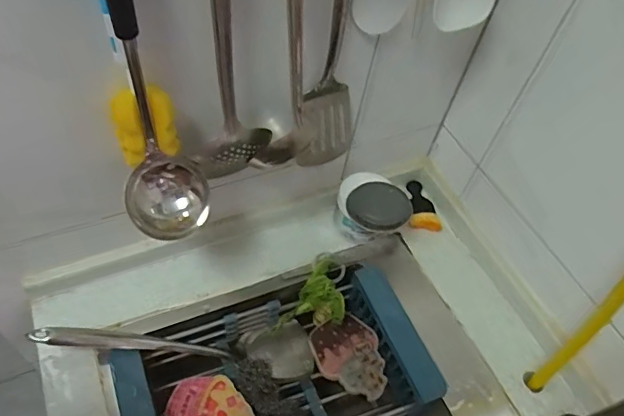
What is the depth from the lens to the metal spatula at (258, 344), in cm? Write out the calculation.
Edges: (35, 344), (306, 335)
True size across the view ≈ 34.9 cm
Size in pixels = √((306 - 35)² + (344 - 335)²) = 271 px
Focal length ≈ 490 px
Distance from the camera = focal length × true size / size in pixels = 490 × 34.9 / 271 = 63.1 cm
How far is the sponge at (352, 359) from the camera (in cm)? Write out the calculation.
Edges: (347, 315), (373, 403)
True size across the view ≈ 12.4 cm
Size in pixels = √((373 - 347)² + (403 - 315)²) = 92 px
Distance from the camera = focal length × true size / size in pixels = 490 × 12.4 / 92 = 66.0 cm
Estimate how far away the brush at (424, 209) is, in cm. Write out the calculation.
Edges: (409, 180), (433, 232)
True size across the view ≈ 8.7 cm
Size in pixels = √((433 - 409)² + (232 - 180)²) = 57 px
Distance from the camera = focal length × true size / size in pixels = 490 × 8.7 / 57 = 74.8 cm
